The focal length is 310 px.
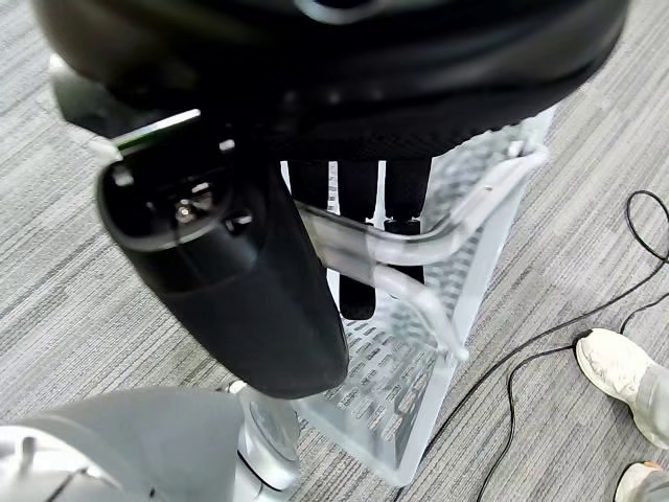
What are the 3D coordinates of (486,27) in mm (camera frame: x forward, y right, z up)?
(43, 21, 31)

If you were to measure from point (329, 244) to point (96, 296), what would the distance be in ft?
2.25

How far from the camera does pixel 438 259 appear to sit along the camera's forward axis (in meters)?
0.11

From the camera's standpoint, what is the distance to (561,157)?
76.9 cm

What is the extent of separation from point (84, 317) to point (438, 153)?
29.12 inches

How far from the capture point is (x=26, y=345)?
0.58 metres

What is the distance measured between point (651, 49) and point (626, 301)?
0.78 m

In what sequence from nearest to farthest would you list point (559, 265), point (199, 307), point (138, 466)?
1. point (199, 307)
2. point (138, 466)
3. point (559, 265)

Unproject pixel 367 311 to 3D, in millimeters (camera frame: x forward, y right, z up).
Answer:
(132, 15, -21)

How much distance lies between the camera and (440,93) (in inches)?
1.98

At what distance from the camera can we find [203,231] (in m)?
0.05

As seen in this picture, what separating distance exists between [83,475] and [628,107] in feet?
4.01

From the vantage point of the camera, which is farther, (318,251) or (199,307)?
(318,251)

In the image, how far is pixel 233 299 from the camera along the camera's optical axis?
0.06 m

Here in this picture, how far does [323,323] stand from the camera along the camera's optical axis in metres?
0.08

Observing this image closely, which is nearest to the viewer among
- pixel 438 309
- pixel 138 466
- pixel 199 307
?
pixel 199 307

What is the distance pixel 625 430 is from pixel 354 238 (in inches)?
34.66

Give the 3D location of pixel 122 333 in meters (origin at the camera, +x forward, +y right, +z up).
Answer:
(0.605, -0.400, -0.139)

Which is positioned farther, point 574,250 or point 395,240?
point 574,250

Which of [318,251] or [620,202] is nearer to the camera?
[318,251]

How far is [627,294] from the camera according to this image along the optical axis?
2.320ft

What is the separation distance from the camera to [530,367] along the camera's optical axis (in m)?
0.65

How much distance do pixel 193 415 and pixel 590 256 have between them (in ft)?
2.87
